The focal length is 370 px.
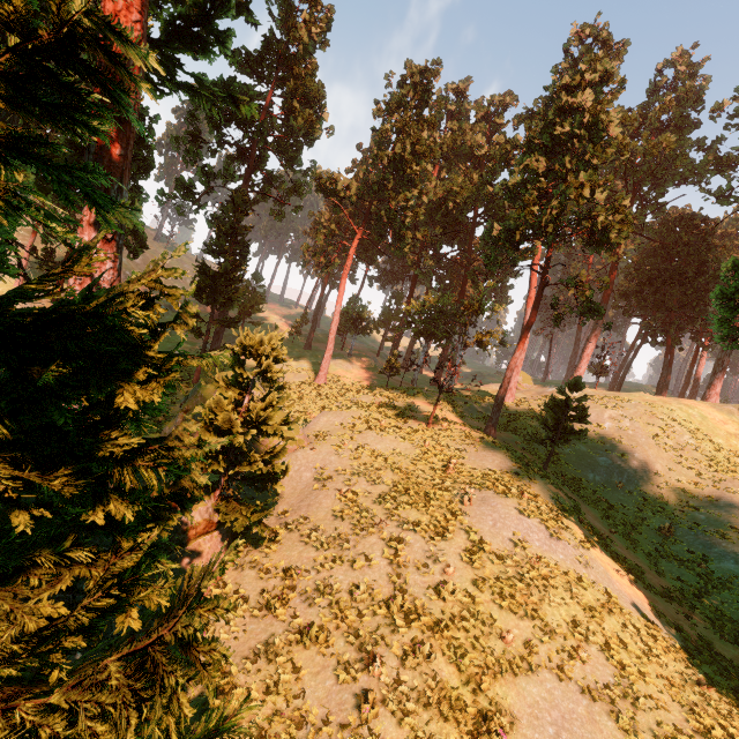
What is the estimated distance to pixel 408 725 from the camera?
28.5ft

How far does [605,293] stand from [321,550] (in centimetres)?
4602

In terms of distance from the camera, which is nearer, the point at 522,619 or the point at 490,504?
the point at 522,619

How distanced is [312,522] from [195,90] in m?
22.5

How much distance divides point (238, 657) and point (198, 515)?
174 inches

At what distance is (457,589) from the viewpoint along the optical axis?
11578mm

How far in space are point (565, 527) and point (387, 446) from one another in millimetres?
8988

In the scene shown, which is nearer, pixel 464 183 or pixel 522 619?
pixel 522 619

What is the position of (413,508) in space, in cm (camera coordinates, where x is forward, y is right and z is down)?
(1521, 183, 573)

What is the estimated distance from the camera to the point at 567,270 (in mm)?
70438

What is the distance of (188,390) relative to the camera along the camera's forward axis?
30.2 metres

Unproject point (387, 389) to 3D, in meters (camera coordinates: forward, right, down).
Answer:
(32.75, 1.59, 1.79)

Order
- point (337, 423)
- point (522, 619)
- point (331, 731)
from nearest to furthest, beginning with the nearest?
point (331, 731), point (522, 619), point (337, 423)

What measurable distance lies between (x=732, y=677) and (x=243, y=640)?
16.1m

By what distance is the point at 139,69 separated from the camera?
11.1 meters

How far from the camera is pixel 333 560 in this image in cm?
1286

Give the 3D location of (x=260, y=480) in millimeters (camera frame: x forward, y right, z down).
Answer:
(14414, -4257, 4347)

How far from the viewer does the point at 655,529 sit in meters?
21.2

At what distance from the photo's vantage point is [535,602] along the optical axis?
39.0 feet

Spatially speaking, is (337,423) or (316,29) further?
(316,29)

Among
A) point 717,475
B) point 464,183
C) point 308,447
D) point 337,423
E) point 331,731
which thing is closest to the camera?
point 331,731

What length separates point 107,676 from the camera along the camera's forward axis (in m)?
3.24

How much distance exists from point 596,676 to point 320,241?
34582 millimetres
